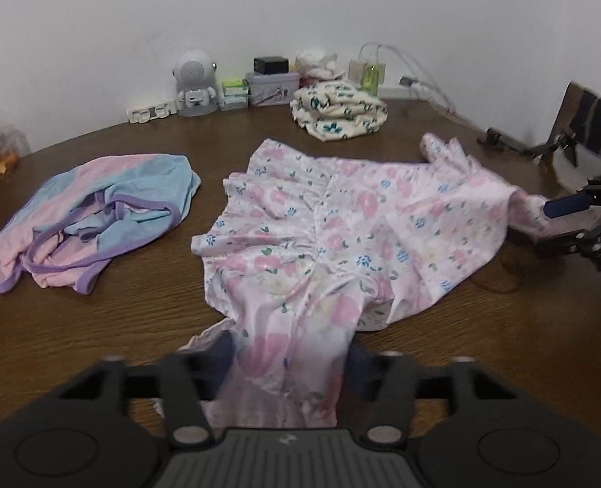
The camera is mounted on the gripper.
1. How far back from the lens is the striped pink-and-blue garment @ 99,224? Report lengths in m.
around 0.291 m
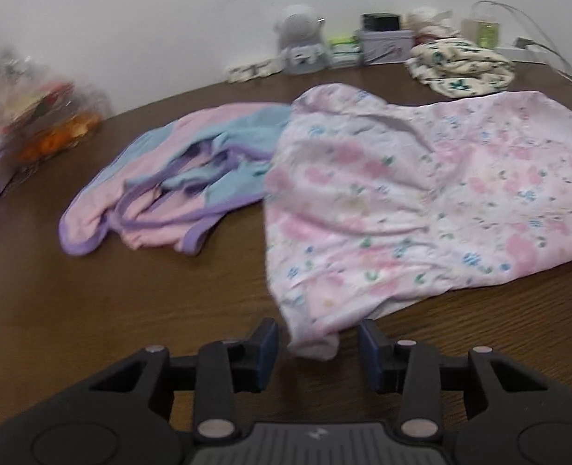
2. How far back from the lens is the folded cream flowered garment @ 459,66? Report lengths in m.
around 0.408 m
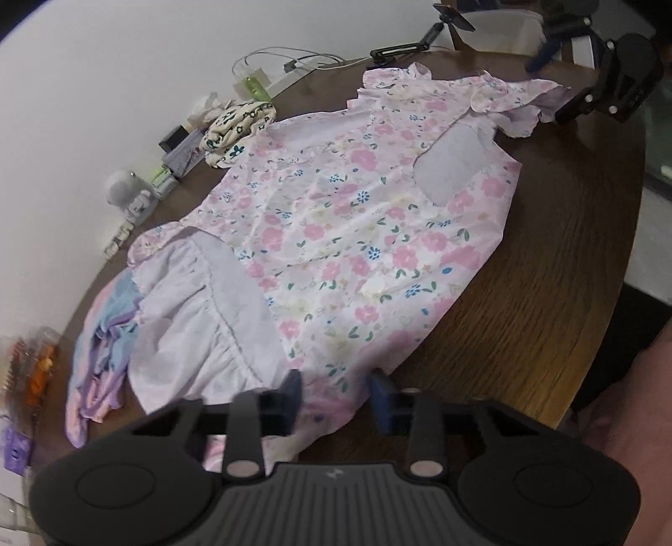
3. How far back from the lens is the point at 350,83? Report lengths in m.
around 0.450 m
